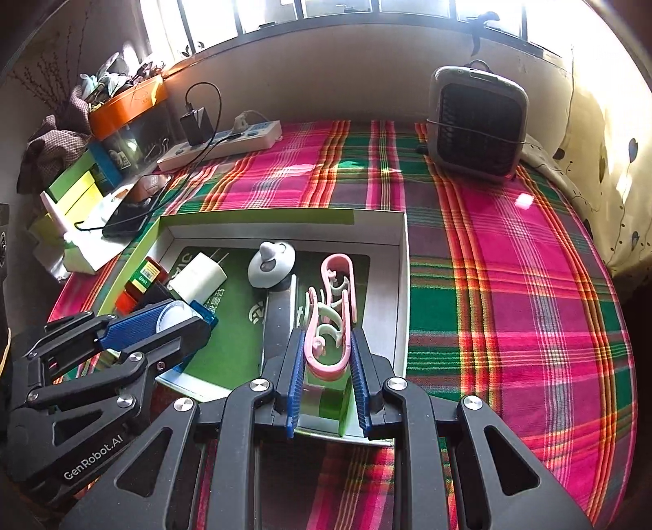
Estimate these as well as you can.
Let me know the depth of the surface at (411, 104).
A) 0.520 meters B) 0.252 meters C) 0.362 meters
C
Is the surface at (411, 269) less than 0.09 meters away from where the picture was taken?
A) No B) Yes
A
